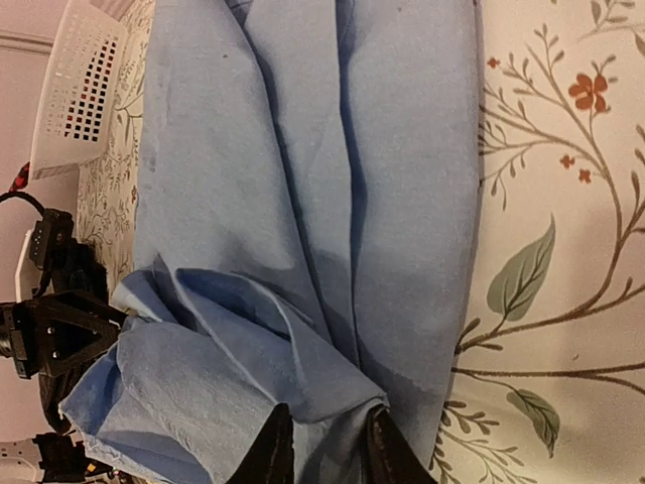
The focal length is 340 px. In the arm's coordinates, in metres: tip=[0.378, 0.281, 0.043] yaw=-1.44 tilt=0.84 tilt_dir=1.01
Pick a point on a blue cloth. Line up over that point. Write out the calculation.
Blue cloth: pixel (307, 209)
Where the gripper would land: (328, 416)
Error right in the image: about -0.026 m
Error up in the image: about 0.066 m
Image right, in the arm's axes = (cos(yaw), sin(yaw)) = (cos(-1.44), sin(-1.44)) = (0.130, -0.991)
Image up, in the arm's axes = (-sin(yaw), cos(yaw)) = (0.991, 0.130)
Move = error right * image right + error up * image up = -0.026 * (0.130, -0.991) + 0.066 * (0.991, 0.130) = (0.062, 0.034) m
Goal = tip + move = (0.378, 0.281) + (0.062, 0.034) = (0.440, 0.315) m
Length of the move = sqrt(0.062^2 + 0.034^2) = 0.071 m
Lined up to begin with (within 0.02 m)? 0.071 >= 0.02, so no
